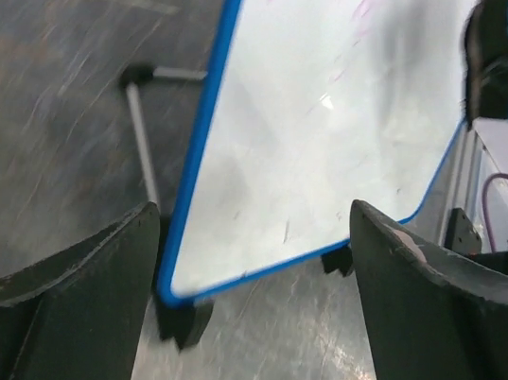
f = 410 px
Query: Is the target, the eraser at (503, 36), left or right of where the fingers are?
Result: right
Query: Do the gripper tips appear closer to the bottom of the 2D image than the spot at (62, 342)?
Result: no
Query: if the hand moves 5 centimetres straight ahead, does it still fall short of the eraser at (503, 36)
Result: yes
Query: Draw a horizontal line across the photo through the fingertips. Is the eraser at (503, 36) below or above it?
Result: above
